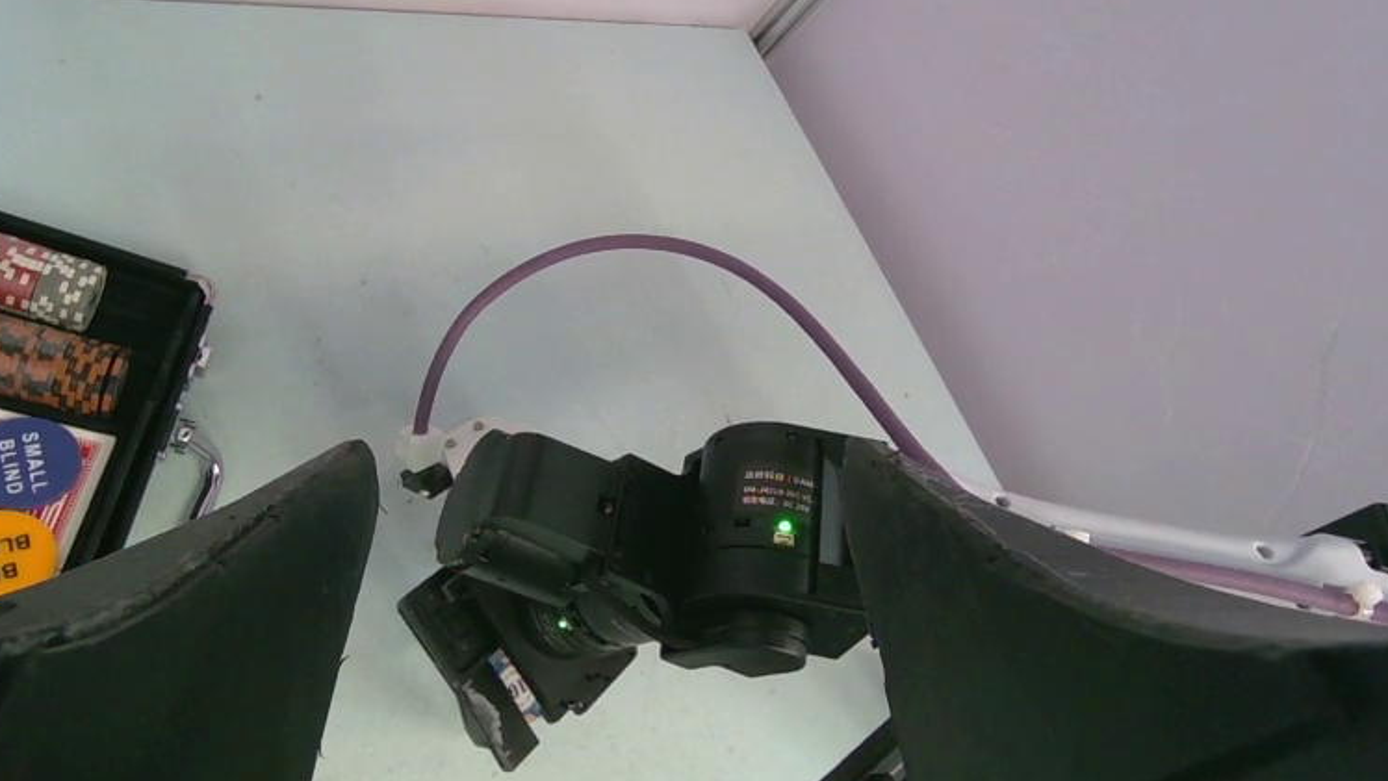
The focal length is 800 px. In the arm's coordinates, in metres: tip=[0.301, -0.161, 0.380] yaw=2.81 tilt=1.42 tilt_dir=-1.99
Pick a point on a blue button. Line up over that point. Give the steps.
Blue button: at (23, 453)
Spot straight below the gripper: (276, 687)
Offset right in the image ≈ -0.143 m
Offset up in the image ≈ 0.097 m
Image right, in the arm's axes = (cos(yaw), sin(yaw)) = (cos(2.81), sin(2.81)) = (-0.946, 0.326)
Image up, in the arm's axes = (-sin(yaw), cos(yaw)) = (-0.326, -0.946)
Move = offset right × image right + offset up × image up = -0.143 × (-0.946, 0.326) + 0.097 × (-0.326, -0.946) = (0.104, -0.138) m
Goal = tip + move = (0.301, -0.161) + (0.104, -0.138) = (0.405, -0.299) m
Distance to move = √(0.104² + (-0.138)²) = 0.173 m
Lined up before the move (within 0.02 m)? 0.173 ≥ 0.02, so no
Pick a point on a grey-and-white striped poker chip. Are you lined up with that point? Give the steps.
Grey-and-white striped poker chip: at (67, 295)
Spot straight below the gripper: (276, 687)
Offset right in the image ≈ -0.147 m
Offset up in the image ≈ 0.179 m
Image right, in the arm's axes = (cos(yaw), sin(yaw)) = (cos(2.81), sin(2.81)) = (-0.946, 0.326)
Image up, in the arm's axes = (-sin(yaw), cos(yaw)) = (-0.326, -0.946)
Move = offset right × image right + offset up × image up = -0.147 × (-0.946, 0.326) + 0.179 × (-0.326, -0.946) = (0.081, -0.217) m
Goal = tip + move = (0.301, -0.161) + (0.081, -0.217) = (0.382, -0.378) m
Distance to move = √(0.081² + (-0.217)²) = 0.232 m
Lined up (within 0.02 m)? 0.232 ≥ 0.02, so no
